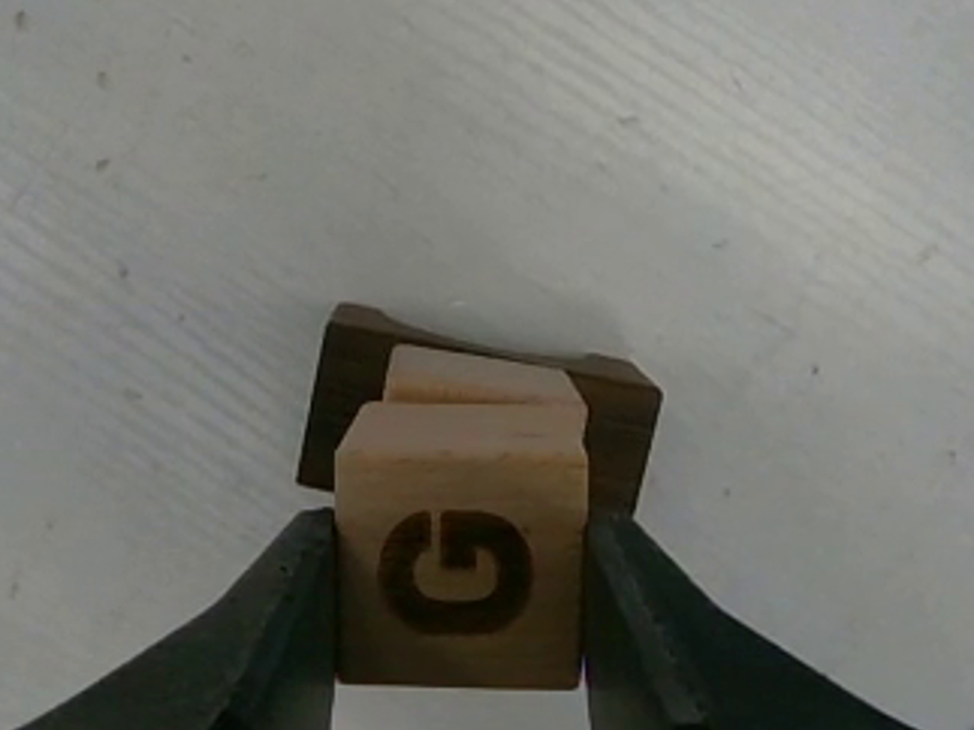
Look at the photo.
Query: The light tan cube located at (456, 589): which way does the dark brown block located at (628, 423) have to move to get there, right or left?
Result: Left
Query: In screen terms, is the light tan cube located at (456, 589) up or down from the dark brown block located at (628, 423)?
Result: Down
